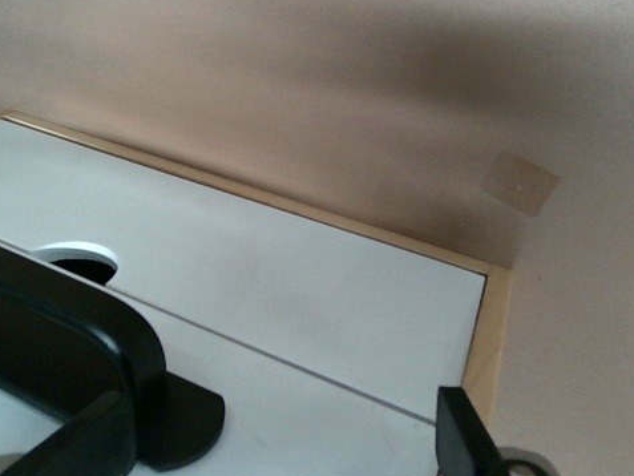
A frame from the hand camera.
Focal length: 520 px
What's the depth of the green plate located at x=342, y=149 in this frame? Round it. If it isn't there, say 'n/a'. n/a
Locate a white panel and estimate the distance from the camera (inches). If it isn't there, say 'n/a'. x=294, y=420, 7 inches
